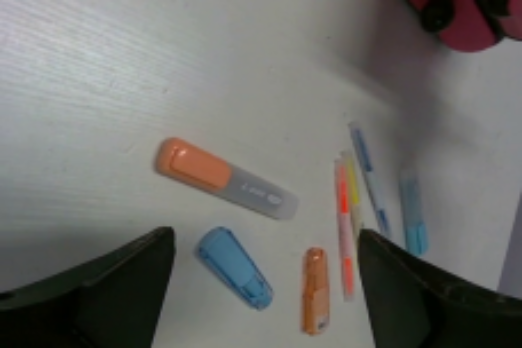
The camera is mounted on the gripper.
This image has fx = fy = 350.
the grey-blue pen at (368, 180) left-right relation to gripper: right
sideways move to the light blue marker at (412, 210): 16.2 cm to the right
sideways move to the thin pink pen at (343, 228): 7.0 cm to the right
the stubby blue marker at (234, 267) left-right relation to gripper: left
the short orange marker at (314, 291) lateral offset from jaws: 4.0 cm to the right
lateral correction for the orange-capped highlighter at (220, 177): 3.2 cm to the left
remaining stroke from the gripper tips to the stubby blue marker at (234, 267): 4.0 cm
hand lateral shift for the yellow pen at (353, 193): 7.9 cm to the right
